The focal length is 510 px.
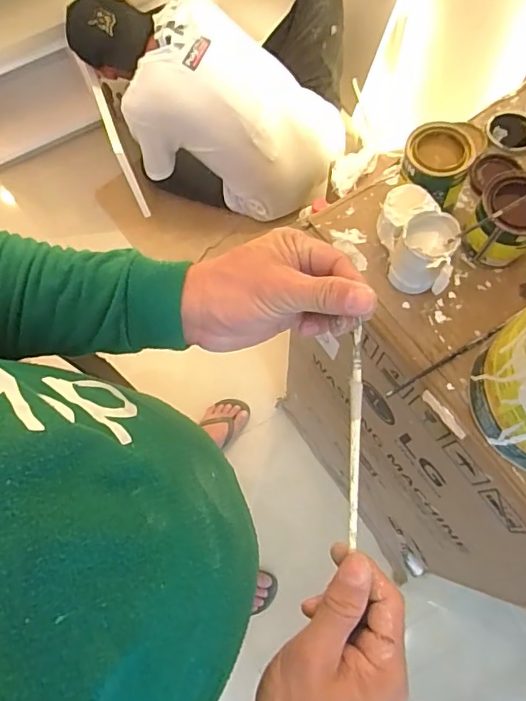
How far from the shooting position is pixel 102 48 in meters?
1.239

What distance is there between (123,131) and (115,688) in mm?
1724

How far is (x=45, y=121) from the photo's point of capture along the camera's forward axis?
1.717 m

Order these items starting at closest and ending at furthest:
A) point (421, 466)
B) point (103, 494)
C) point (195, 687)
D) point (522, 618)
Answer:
1. point (103, 494)
2. point (195, 687)
3. point (421, 466)
4. point (522, 618)

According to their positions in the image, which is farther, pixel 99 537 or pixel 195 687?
pixel 195 687

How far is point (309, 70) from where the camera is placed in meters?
1.336

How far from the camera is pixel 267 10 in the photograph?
1709 mm

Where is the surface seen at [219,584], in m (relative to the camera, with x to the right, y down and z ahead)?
(-0.026, 0.138, 0.300)

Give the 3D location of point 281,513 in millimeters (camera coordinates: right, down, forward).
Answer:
(48, 430, 1338)

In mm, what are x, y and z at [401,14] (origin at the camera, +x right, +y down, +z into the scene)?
(365, -886, 1339)

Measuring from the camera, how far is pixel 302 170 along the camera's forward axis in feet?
4.494

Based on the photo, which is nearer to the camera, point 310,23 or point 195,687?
point 195,687

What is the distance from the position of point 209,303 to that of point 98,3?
1.250m

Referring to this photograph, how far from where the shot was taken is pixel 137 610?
244 mm

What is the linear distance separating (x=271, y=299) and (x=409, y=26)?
1371mm

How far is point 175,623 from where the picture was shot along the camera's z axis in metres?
0.264

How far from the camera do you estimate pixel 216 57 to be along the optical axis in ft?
3.813

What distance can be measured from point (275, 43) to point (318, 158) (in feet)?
1.284

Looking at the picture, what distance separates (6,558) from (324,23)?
1.469 m

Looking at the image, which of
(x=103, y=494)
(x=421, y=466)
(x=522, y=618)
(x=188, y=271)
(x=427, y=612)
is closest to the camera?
(x=103, y=494)

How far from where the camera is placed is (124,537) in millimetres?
248

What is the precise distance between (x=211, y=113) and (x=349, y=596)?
117.6 cm

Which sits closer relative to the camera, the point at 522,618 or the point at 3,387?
the point at 3,387
